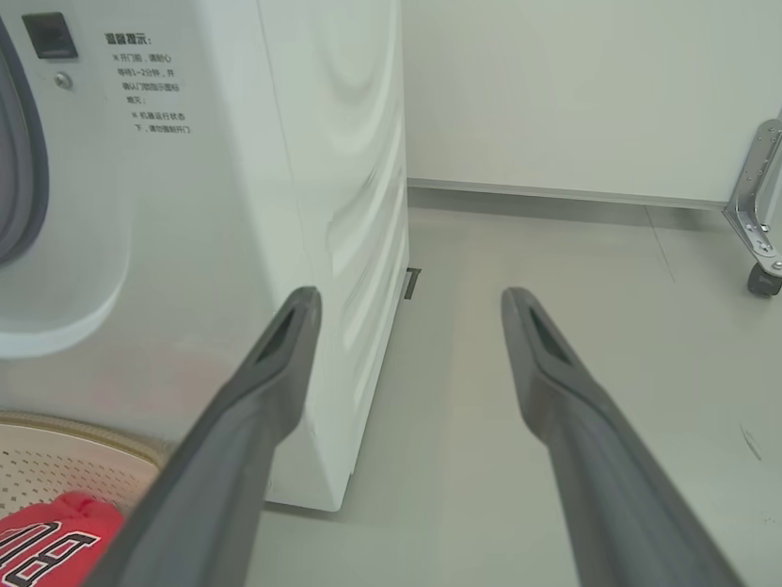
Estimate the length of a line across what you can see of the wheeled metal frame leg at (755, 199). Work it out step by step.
Real size ≈ 24.9 cm
Edge pixels: (752, 142), (761, 294)
Apparent size = sqrt((761 - 752)^2 + (294 - 142)^2) = 152 px
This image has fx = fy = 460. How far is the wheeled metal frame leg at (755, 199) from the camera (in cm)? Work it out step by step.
Depth = focal length * real size / apparent size = 460 * 24.9 / 152 = 75.4 cm
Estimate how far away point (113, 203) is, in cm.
26.6
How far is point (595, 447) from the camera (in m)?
0.070
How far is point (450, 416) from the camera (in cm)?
57.1
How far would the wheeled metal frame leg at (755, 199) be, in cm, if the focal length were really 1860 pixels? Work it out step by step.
Depth = focal length * real size / apparent size = 1860 * 24.9 / 152 = 304.7 cm
